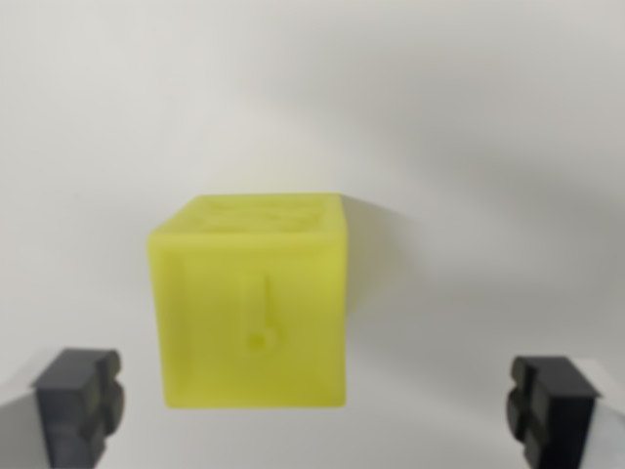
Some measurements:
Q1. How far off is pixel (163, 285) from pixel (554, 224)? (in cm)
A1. About 13.9 cm

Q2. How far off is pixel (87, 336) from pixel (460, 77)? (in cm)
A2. About 16.8 cm

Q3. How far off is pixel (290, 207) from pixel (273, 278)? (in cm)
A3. About 3.3 cm

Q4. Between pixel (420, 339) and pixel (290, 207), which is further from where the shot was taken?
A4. Pixel (420, 339)

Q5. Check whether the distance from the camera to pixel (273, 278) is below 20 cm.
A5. Yes

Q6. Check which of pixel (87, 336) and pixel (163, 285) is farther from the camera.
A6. Pixel (87, 336)

